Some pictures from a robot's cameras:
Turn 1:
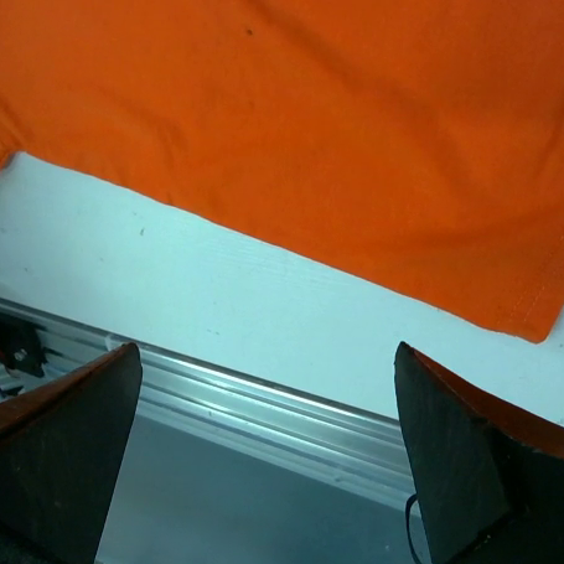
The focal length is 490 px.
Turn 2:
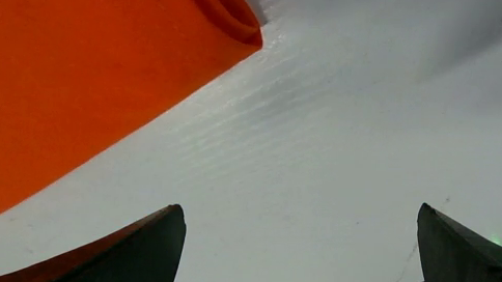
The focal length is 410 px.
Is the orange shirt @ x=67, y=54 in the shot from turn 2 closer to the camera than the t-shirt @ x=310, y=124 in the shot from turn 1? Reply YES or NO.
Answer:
YES
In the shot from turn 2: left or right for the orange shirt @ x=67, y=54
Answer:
left
